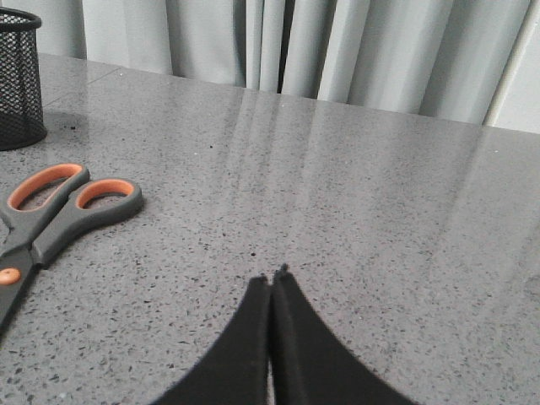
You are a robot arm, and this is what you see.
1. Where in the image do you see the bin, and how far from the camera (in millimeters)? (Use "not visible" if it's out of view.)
<18, 80>, 327 mm
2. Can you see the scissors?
yes
